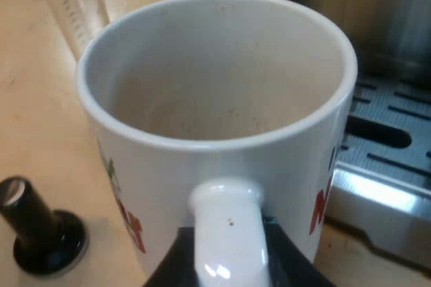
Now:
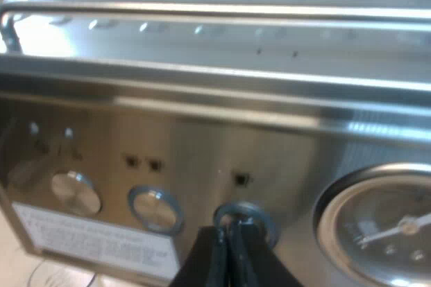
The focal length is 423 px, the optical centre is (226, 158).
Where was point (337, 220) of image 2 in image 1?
out of view
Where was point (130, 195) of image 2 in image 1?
out of view
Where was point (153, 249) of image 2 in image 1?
out of view
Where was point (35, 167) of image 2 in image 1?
out of view
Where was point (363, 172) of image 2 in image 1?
out of view
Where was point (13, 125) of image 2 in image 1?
out of view
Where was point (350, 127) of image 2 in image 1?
out of view
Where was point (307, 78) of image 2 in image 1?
out of view
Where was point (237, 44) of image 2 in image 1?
out of view
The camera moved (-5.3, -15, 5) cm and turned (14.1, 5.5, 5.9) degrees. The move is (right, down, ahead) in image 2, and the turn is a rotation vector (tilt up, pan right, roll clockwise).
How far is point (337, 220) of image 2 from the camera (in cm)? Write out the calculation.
In image 1: out of view, so can't triangulate
Depth ≈ 11.2 cm
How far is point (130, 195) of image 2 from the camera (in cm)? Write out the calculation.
In image 1: out of view, so can't triangulate
Depth ≈ 13.5 cm
